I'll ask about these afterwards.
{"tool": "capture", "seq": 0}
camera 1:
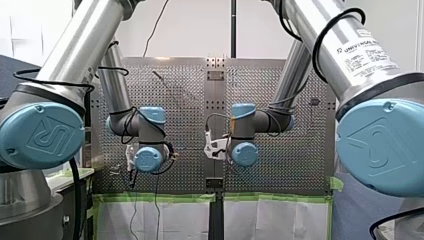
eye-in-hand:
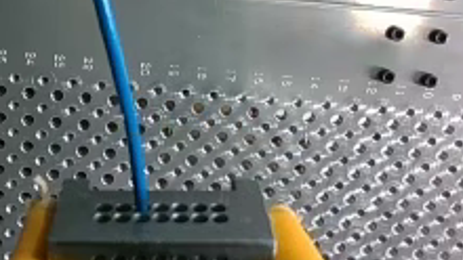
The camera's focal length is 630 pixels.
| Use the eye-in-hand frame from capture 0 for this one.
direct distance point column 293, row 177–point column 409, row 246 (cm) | 10.8 |
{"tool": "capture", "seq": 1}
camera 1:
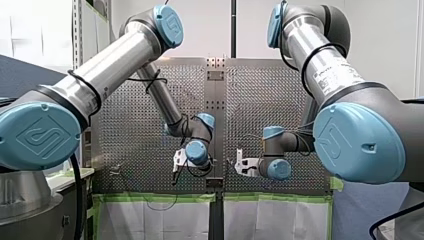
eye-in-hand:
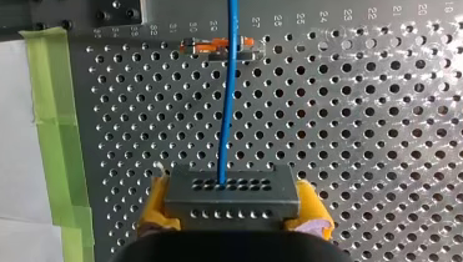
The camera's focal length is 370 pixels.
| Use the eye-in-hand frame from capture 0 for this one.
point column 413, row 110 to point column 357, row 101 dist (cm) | 4.1 |
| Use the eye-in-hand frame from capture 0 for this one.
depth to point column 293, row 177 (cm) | 47.5 |
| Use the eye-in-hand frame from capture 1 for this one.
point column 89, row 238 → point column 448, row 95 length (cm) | 39.4 |
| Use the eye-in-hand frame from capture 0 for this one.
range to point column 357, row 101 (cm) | 46.4 |
